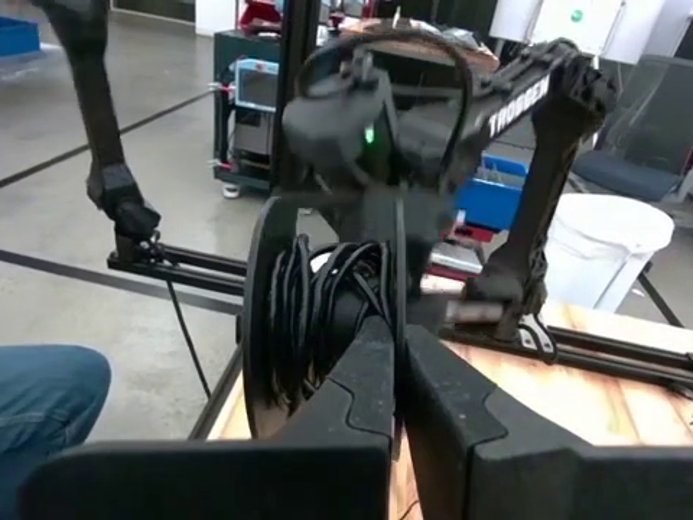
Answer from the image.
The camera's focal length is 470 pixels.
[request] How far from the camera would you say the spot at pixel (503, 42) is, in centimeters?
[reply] About 436.2 centimeters.
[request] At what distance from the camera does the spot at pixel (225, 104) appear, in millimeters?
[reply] About 2475 millimeters.
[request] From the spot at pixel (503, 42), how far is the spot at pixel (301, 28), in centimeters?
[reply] About 449.1 centimeters.
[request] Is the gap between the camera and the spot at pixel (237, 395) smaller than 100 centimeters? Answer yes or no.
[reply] Yes.
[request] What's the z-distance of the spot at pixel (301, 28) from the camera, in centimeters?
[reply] About 53.5 centimeters.
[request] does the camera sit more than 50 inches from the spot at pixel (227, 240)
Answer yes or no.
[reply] Yes.
